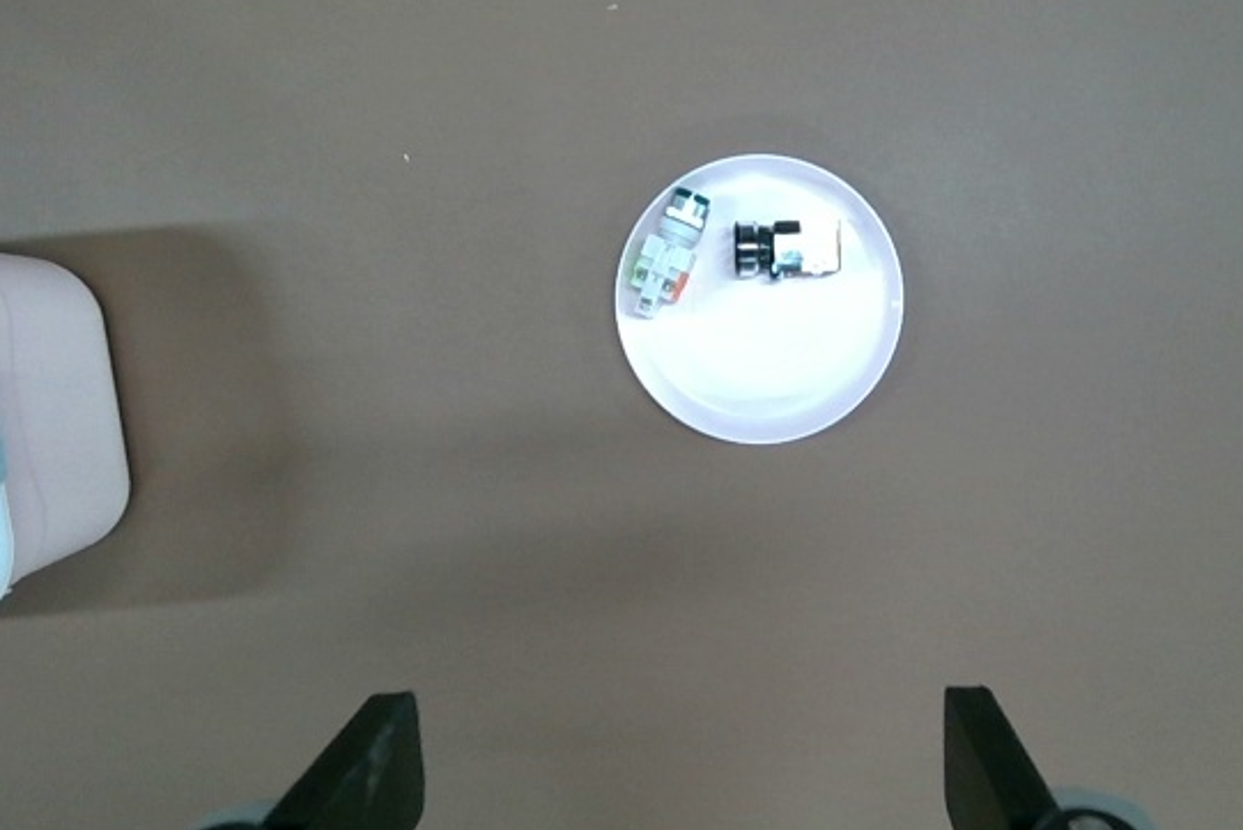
| the plate width estimate | 18.6 centimeters. |
| the orange switch distance to camera | 57.4 centimeters. |
| sensor-to-plate distance | 58.9 centimeters. |
| point-to-point distance the plate at (x=759, y=392)–the orange switch at (x=780, y=251) | 9.3 centimeters. |
